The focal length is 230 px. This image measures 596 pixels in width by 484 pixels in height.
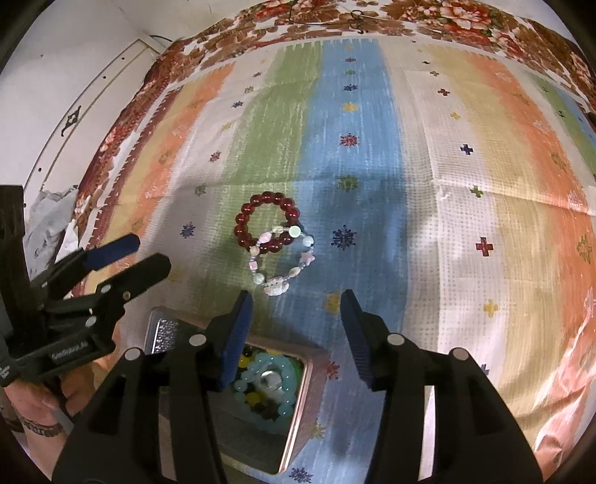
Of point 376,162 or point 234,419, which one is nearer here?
point 234,419

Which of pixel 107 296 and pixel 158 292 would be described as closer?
pixel 107 296

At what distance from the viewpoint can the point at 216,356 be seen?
71mm

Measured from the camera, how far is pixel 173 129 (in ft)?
1.27

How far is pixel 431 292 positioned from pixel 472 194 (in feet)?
0.37

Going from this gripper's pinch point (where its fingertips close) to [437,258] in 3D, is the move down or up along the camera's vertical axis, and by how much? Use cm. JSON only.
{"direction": "up", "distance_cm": 2.2}

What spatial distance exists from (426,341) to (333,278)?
98mm

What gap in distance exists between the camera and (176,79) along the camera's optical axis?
54.5 centimetres

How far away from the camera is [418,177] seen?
0.20 meters

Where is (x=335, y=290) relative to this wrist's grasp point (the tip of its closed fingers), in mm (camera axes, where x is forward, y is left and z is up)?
(64, -31, -5)

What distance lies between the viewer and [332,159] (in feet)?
0.79

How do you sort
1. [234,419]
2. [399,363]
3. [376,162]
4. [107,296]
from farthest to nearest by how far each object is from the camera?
[376,162] → [234,419] → [107,296] → [399,363]

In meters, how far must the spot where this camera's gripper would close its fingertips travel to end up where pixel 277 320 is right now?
0.08

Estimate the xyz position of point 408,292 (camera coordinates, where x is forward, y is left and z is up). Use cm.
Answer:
(17.1, -9.2, -4.1)

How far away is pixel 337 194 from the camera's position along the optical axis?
0.22 m

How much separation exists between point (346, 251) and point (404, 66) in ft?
1.12

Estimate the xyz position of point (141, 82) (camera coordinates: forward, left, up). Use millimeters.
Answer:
(684, 732, 746)

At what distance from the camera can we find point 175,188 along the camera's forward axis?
1.004 feet

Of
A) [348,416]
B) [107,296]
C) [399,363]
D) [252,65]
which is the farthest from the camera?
[252,65]

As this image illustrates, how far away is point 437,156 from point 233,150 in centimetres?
26.1

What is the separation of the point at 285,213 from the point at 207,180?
13.5 cm

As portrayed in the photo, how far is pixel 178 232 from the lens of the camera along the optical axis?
0.889 ft

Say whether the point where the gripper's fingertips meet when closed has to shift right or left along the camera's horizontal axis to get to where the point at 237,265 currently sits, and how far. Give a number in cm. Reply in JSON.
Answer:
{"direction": "left", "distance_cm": 6.4}

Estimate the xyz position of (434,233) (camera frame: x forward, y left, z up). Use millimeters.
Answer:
(181, -123, 8)

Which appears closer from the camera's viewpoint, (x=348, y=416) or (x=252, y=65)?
(x=348, y=416)

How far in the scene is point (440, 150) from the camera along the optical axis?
0.669ft

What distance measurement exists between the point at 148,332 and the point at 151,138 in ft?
1.54
